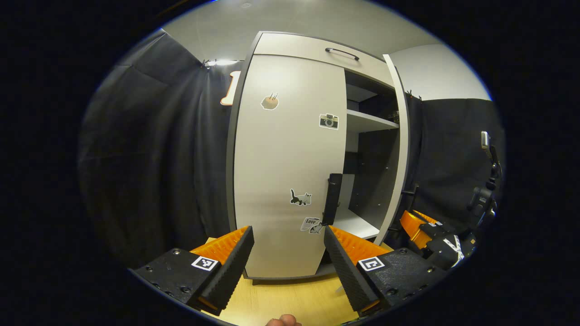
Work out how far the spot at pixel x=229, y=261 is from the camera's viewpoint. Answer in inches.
3 inches.
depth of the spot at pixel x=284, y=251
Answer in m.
0.33 metres.
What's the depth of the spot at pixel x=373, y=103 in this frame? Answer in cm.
49 centimetres.
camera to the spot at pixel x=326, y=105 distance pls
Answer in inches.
12 inches.
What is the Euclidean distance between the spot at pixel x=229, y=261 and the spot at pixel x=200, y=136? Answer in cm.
91 centimetres.
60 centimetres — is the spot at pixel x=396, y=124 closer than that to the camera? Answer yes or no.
Yes.
